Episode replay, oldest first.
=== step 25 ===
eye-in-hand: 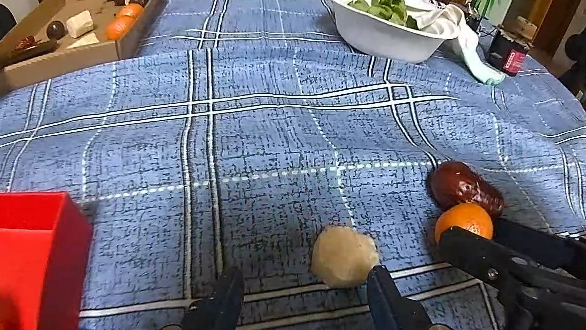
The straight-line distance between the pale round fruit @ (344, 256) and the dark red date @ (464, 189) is 9 cm.
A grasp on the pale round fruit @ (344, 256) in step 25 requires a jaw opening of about 3 cm.
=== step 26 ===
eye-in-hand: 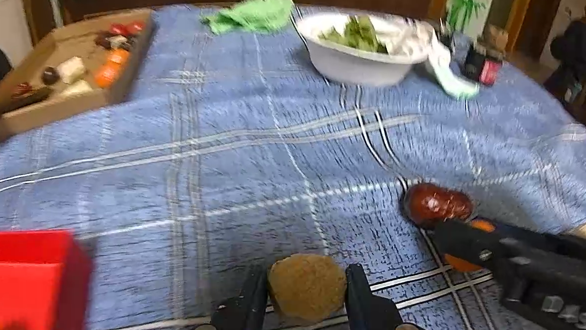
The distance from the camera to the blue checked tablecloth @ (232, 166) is 22 cm.
